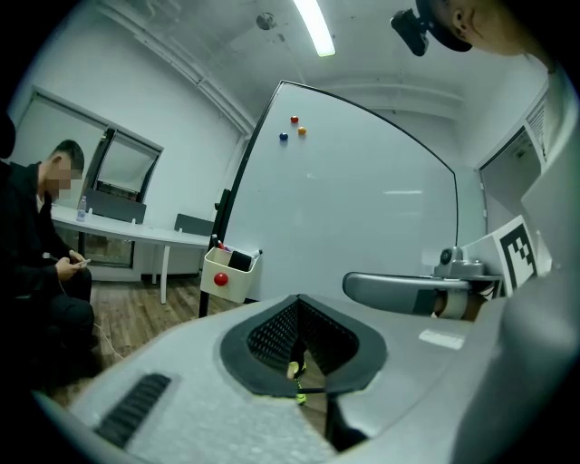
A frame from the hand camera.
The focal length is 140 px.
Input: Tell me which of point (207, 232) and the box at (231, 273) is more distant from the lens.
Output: Point (207, 232), by depth.
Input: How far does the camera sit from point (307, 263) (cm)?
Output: Somewhere near 40.7 cm.
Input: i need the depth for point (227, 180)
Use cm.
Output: Close to 220.5 cm.
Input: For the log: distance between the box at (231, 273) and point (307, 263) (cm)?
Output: Straight line: 22.0 cm.
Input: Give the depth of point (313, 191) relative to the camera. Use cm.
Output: Looks like 41.6 cm.
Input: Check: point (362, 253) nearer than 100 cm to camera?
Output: Yep
